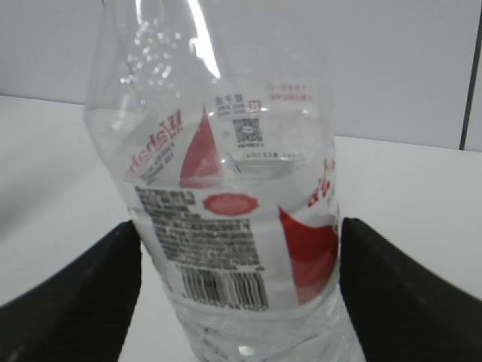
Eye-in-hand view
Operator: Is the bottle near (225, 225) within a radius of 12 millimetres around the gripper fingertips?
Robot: No.
